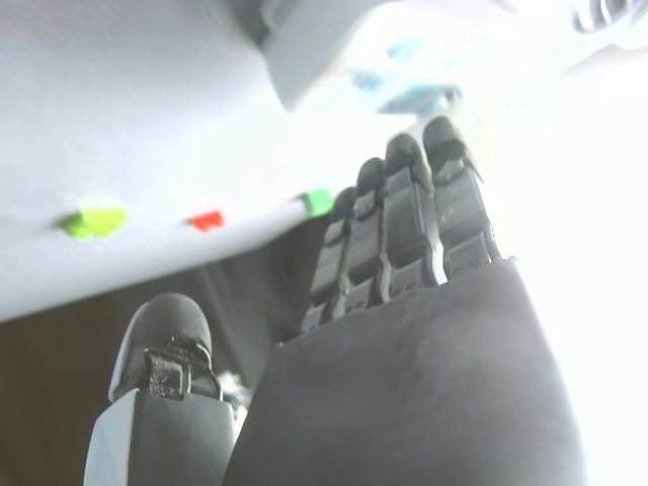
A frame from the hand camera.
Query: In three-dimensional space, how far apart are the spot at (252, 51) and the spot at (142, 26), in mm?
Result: 52
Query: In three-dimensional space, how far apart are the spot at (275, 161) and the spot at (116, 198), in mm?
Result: 140
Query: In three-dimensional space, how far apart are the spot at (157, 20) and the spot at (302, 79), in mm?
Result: 57
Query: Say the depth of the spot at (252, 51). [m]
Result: 0.159
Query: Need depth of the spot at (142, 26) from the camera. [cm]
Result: 12.0
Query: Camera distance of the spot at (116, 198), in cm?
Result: 25.5
